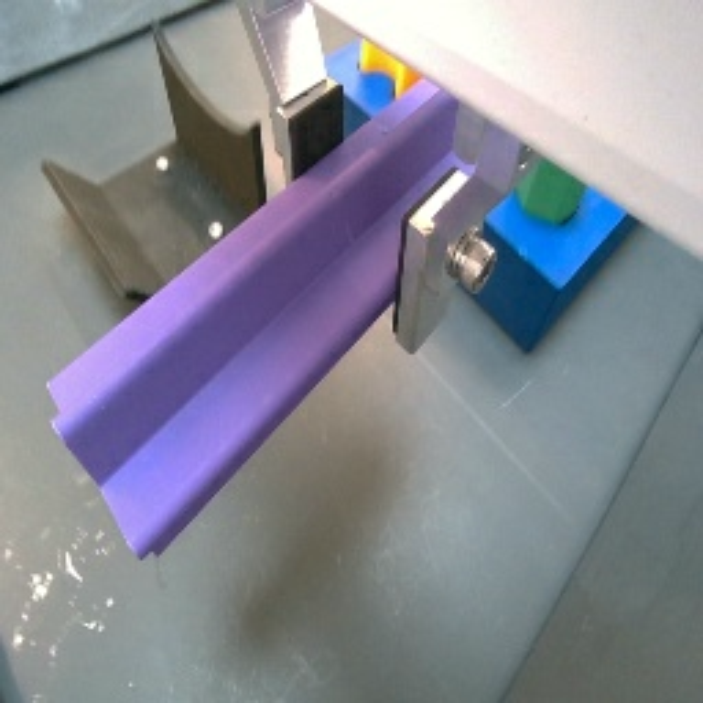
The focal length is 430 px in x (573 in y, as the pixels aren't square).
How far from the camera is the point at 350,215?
0.434 feet

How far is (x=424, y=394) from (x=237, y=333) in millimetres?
174

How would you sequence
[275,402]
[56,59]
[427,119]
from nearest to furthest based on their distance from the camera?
[275,402], [427,119], [56,59]

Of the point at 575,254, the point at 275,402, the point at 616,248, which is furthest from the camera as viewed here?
the point at 616,248

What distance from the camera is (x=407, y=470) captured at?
0.245 m

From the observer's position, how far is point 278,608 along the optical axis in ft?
0.692

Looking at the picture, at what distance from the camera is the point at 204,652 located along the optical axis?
20.1cm

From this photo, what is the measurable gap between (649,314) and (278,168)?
0.295 m

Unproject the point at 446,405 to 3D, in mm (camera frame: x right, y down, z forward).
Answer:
(63, 25, 265)

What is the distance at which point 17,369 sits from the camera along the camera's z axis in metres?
0.265

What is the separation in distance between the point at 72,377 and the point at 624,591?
229 mm

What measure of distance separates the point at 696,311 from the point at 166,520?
1.201 ft

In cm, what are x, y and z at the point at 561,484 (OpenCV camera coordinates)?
(12.5, 5.8, 24.5)

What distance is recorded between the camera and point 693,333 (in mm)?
298

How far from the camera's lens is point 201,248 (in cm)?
30.6

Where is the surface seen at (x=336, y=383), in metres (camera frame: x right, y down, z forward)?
(-0.005, 0.015, 0.269)

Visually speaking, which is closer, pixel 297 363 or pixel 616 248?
pixel 297 363

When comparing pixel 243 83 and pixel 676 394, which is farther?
pixel 243 83

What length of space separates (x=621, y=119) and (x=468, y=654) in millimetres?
204

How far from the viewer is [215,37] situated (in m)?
0.448

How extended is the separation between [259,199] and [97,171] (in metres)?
0.158

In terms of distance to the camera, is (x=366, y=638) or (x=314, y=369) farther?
(x=366, y=638)

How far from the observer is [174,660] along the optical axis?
19.9cm
